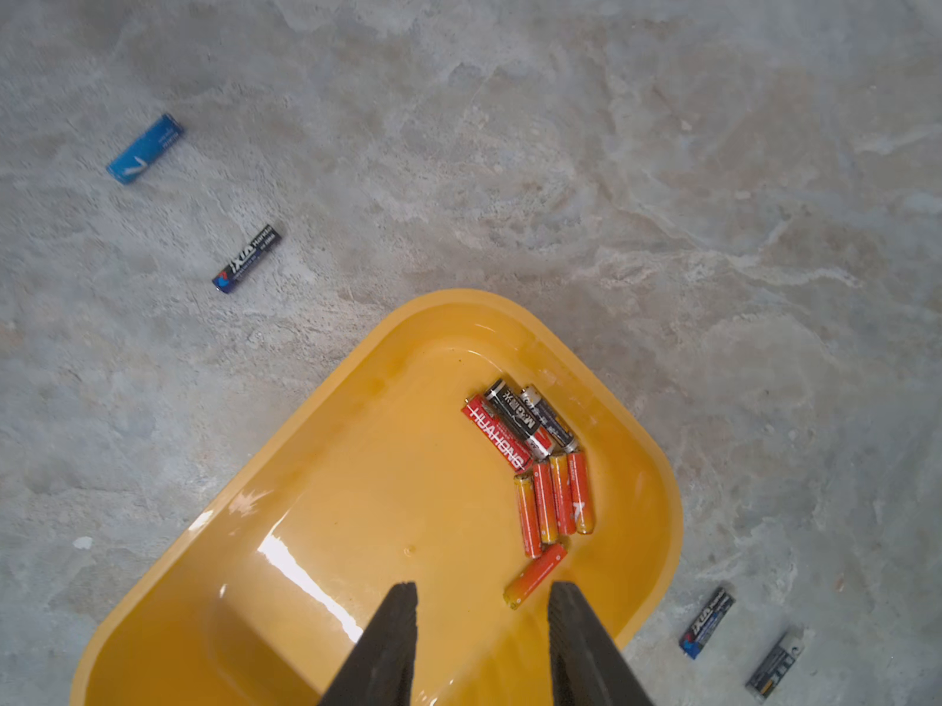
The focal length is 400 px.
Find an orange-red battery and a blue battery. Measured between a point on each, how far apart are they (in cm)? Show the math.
Orange-red battery: at (541, 567), depth ≈ 22.8 cm
Blue battery: at (164, 133), depth ≈ 22.1 cm
Offset in the image plane ≈ 31.2 cm
Depth offset = 22.8 − 22.1 = 0.7 cm
Total distance = √(offset in the image plane² + depth offset²) = √(31.2² + 0.7²) = 31.2 cm
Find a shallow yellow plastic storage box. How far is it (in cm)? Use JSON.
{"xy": [372, 498], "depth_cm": 22.9}
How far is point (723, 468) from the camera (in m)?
0.250
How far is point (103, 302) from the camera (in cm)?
22.4
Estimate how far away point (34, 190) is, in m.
0.223
